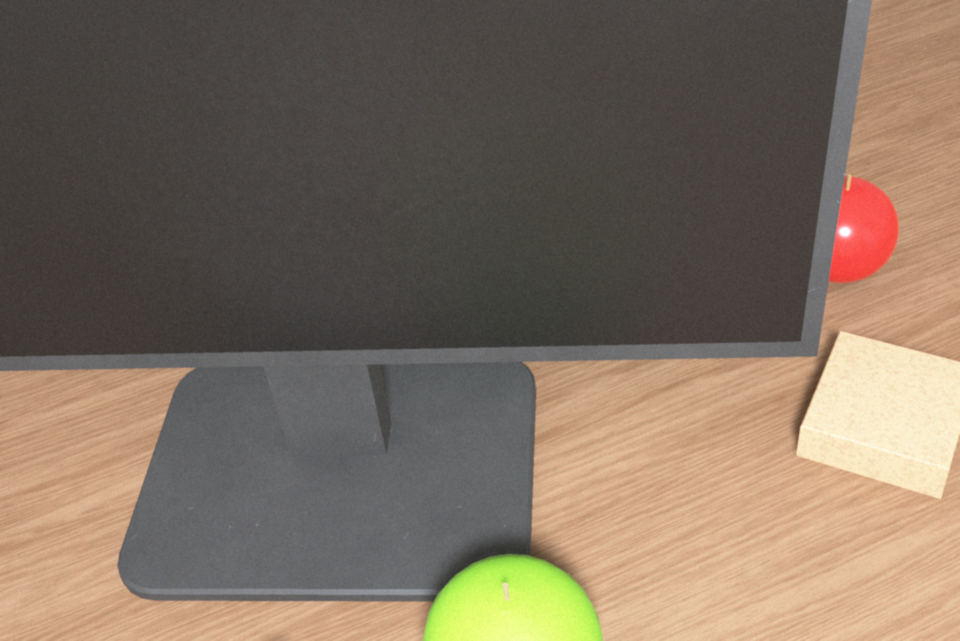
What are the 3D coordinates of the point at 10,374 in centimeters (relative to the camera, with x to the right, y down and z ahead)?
(-29.9, 3.5, 75.3)

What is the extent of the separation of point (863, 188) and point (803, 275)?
204 mm

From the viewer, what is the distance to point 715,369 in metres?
0.70

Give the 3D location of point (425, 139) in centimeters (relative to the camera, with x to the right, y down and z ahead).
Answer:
(-2.3, -7.7, 50.4)

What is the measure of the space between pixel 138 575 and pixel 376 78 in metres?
0.30

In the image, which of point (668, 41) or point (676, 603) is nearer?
point (668, 41)

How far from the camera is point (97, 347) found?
1.982 ft

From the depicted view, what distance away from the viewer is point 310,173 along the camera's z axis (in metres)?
0.52

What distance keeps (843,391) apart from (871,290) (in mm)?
119

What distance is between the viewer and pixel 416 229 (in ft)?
1.76

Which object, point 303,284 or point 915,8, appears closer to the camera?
point 303,284

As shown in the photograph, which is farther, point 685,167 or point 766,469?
point 766,469

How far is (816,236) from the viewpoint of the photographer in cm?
52.7

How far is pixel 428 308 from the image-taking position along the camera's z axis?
22.48 inches

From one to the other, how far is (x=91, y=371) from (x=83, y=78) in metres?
0.30

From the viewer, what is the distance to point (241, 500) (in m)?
0.65

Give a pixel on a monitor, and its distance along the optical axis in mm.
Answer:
[400,246], 545 mm

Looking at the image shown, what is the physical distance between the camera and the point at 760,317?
1.845ft
